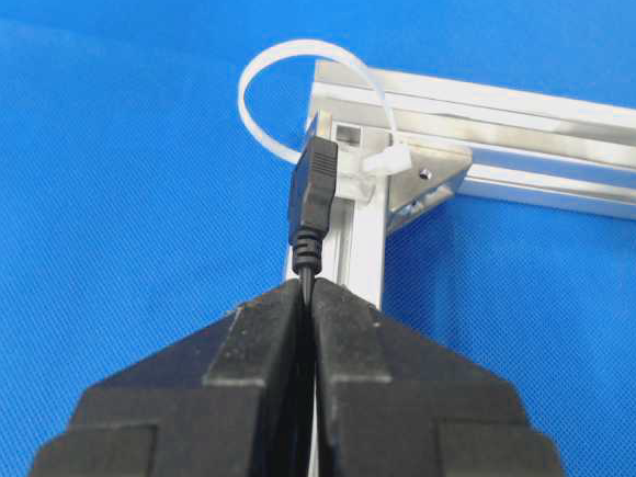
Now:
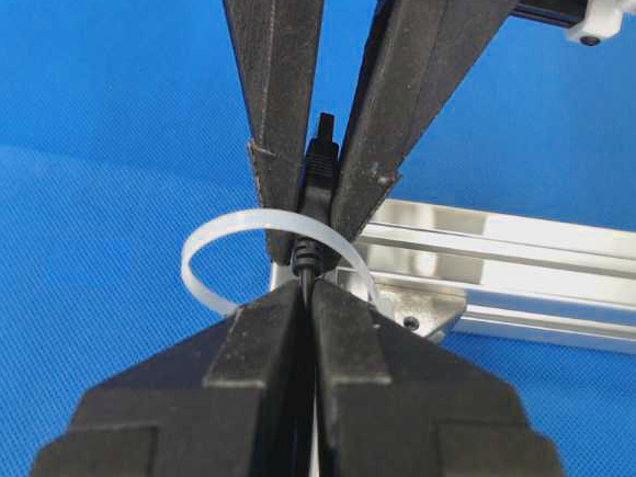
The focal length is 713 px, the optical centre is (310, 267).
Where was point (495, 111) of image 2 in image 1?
[501, 17]
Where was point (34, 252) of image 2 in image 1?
[98, 120]
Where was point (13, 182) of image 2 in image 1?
[77, 63]
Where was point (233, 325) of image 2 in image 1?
on the gripper
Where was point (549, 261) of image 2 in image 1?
[544, 127]
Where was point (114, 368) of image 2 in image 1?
[169, 214]
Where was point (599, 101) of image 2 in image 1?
[596, 11]
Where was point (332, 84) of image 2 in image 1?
out of view
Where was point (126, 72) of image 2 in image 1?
out of view
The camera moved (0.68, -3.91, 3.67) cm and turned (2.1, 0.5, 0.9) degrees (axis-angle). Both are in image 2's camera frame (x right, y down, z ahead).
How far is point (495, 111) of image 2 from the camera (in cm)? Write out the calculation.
In image 1: (501, 17)
Lens distortion: small
With the camera's turn undone = (501, 17) rotated by (-2.1, -0.5, -0.9) degrees = (488, 44)
Disparity in y = 44 − 111 = -67 px
Pixels from centre = 44 − 267 = -223 px
Depth = (focal length × move down − pixels from centre × move ahead) / disparity = (713 × (-3.91) − (-223) × 3.67) / (-67) = (-2787.83 − (-818.41)) / (-67) = -1969.42 / (-67) = 29.4 cm
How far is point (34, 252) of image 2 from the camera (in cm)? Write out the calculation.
In image 1: (98, 120)
Lens distortion: small
With the camera's turn undone = (98, 120) rotated by (-2.1, -0.5, -0.9) degrees = (91, 150)
Disparity in y = 150 − 252 = -102 px
Pixels from centre = 150 − 267 = -117 px
Depth = (focal length × move down − pixels from centre × move ahead) / disparity = (713 × (-3.91) − (-117) × 3.67) / (-102) = (-2787.83 − (-429.39)) / (-102) = -2358.44 / (-102) = 23.1 cm
